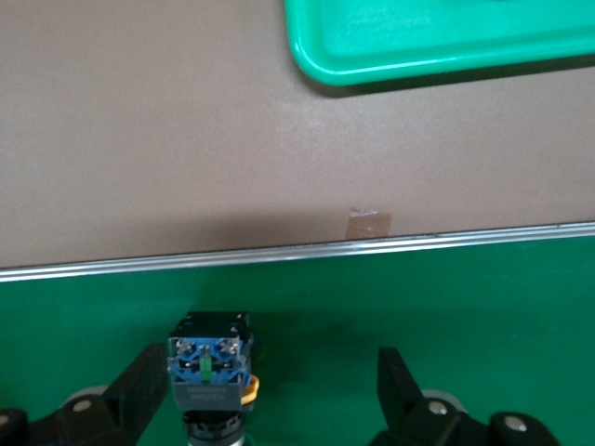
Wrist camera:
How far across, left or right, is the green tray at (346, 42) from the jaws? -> Right 4.2 cm.
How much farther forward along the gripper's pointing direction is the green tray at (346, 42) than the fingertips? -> Roughly 8.7 cm.
